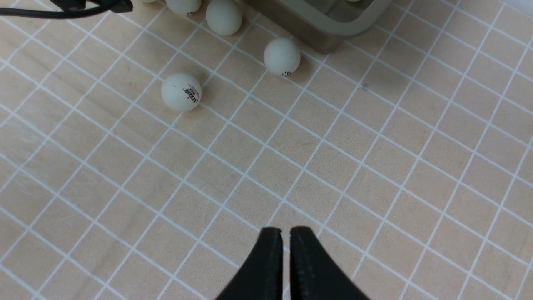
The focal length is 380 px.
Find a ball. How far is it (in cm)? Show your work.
Location: (180, 88)
Edges: (161, 92), (201, 92)
Size in the image = 201 − 161 = 40 px
Physical size ≈ 3.9 cm
Distance = focal length × physical size / size in the image = 380 × 3.9 / 40 = 37.0 cm
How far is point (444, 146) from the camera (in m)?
0.409
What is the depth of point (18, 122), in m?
0.394
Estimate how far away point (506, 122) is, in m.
0.421
